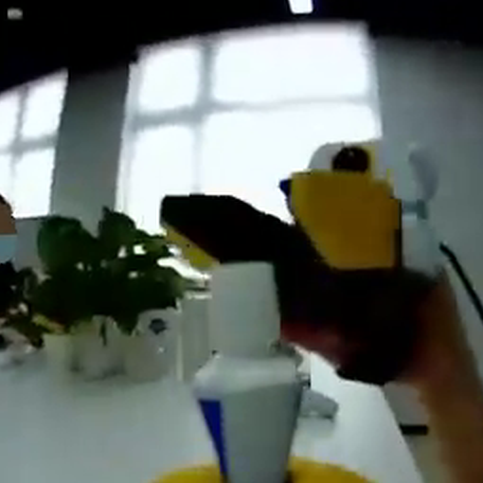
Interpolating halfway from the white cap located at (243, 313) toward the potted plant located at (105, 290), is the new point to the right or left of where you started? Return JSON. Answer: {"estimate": "left"}
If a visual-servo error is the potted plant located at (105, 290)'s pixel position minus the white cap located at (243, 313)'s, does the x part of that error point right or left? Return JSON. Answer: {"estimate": "left"}
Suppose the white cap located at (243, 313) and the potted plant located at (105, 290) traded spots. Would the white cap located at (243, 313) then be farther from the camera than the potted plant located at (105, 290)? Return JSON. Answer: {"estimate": "yes"}
